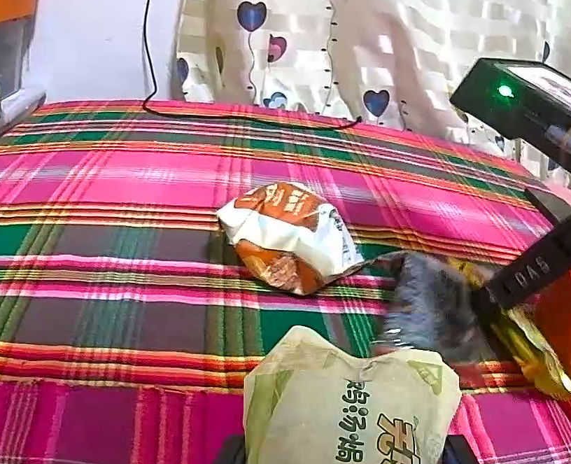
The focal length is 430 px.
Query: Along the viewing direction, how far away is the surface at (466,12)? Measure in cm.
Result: approximately 60.4 cm
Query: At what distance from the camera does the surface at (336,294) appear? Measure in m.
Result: approximately 0.254 m
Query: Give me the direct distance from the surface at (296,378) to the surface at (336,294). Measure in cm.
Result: approximately 14.9 cm
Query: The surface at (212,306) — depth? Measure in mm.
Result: approximately 227 mm
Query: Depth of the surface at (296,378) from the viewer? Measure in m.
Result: approximately 0.108 m
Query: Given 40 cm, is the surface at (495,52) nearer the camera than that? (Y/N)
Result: N
